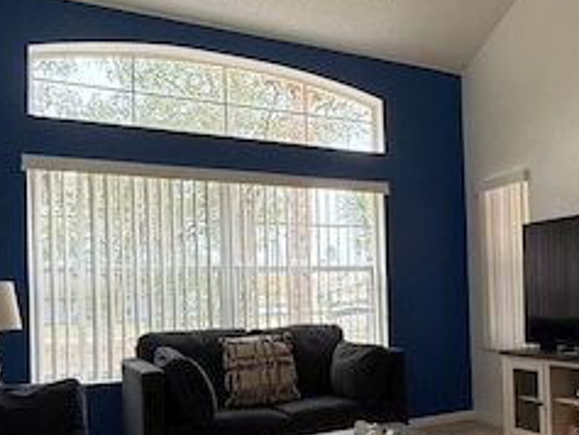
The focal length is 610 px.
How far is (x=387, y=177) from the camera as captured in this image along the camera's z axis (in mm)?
5077

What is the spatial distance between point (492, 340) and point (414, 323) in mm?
682

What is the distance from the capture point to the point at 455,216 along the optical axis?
5252 mm

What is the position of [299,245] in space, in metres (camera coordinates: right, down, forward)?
(0.12, 0.23, 4.83)

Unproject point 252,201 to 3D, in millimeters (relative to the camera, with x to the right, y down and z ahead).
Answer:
(-213, -98, 4728)

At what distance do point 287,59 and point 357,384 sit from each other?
8.41ft

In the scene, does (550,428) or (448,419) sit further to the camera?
(448,419)

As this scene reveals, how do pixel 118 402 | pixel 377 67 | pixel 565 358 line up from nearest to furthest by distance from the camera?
pixel 565 358 < pixel 118 402 < pixel 377 67

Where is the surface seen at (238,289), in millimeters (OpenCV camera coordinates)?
(-323, 542, 4625)

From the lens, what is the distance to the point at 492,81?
4978 mm

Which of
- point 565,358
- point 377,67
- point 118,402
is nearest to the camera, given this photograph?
point 565,358

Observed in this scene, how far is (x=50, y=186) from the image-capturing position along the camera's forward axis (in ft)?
14.3

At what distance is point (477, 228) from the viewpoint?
510cm

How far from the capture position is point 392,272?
498 cm

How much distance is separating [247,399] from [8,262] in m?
1.67

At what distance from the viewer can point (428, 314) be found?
504 cm

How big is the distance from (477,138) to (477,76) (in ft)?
1.72

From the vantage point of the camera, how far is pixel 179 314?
14.6ft

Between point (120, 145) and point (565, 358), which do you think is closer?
point (565, 358)

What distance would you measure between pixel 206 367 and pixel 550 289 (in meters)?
2.27

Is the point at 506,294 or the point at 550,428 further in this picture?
the point at 506,294

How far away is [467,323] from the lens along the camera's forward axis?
514 cm

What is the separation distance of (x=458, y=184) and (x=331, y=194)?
121 centimetres
